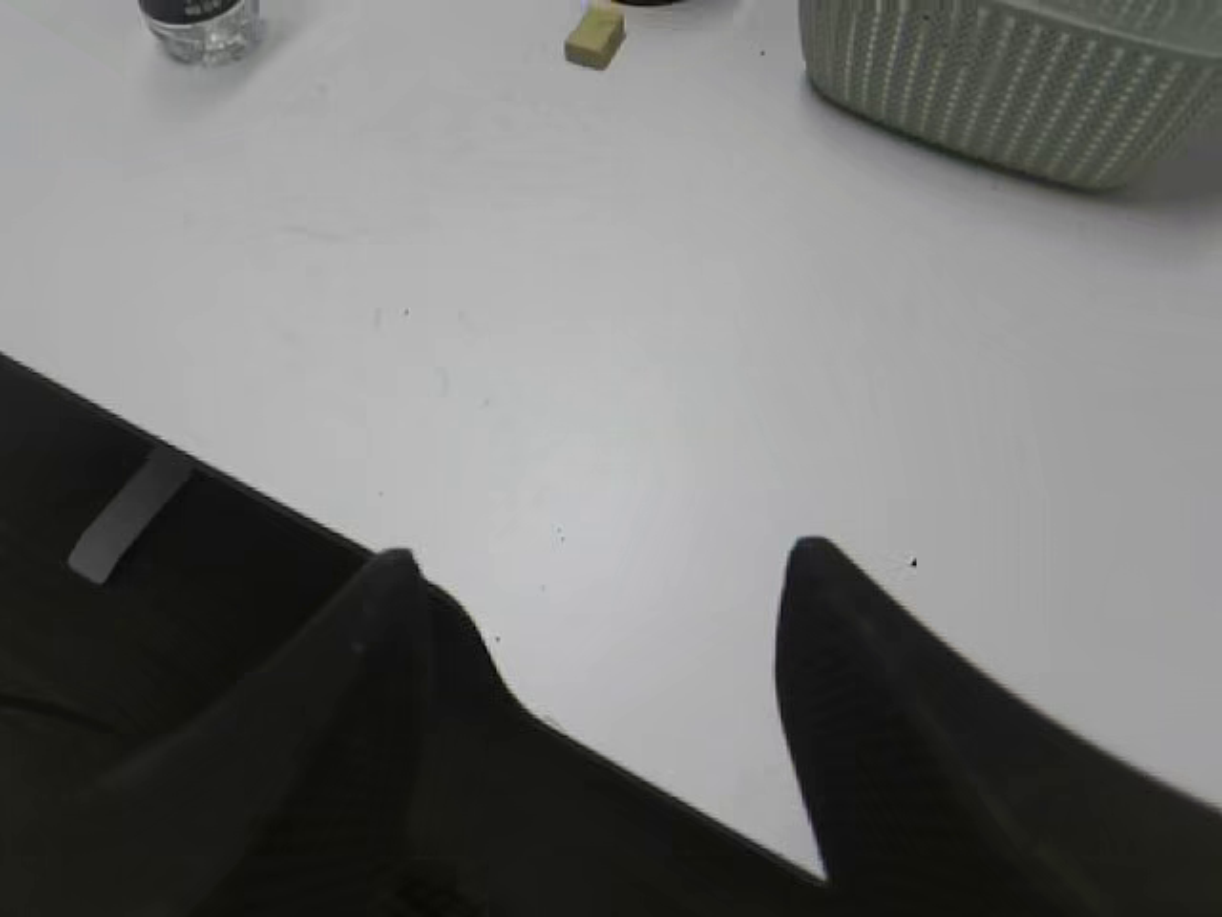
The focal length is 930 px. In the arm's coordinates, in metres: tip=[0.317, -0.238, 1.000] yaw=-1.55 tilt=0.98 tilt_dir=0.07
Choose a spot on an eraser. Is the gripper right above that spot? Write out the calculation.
Eraser: pixel (594, 35)
Where the gripper would land: (648, 851)
Error right in the image ≈ -0.011 m
Error up in the image ≈ 0.388 m
Image right, in the arm's axes = (cos(yaw), sin(yaw)) = (cos(-1.55), sin(-1.55)) = (0.021, -1.000)
Image up, in the arm's axes = (-sin(yaw), cos(yaw)) = (1.000, 0.021)
Move = error right * image right + error up * image up = -0.011 * (0.021, -1.000) + 0.388 * (1.000, 0.021) = (0.388, 0.019) m
Target = tip + move = (0.317, -0.238) + (0.388, 0.019) = (0.705, -0.219) m
Length of the move = sqrt(0.388^2 + 0.019^2) = 0.388 m
Lined up (within 0.02 m)? 0.388 >= 0.02, so no
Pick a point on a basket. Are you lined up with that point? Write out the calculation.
Basket: pixel (1012, 65)
Where the gripper would land: (648, 851)
Error right in the image ≈ 0.167 m
Error up in the image ≈ 0.291 m
Image right, in the arm's axes = (cos(yaw), sin(yaw)) = (cos(-1.55), sin(-1.55)) = (0.021, -1.000)
Image up, in the arm's axes = (-sin(yaw), cos(yaw)) = (1.000, 0.021)
Move = error right * image right + error up * image up = 0.167 * (0.021, -1.000) + 0.291 * (1.000, 0.021) = (0.295, -0.161) m
Target = tip + move = (0.317, -0.238) + (0.295, -0.161) = (0.612, -0.399) m
Length of the move = sqrt(0.295^2 + (-0.161)^2) = 0.336 m
Lined up (within 0.02 m)? 0.336 >= 0.02, so no
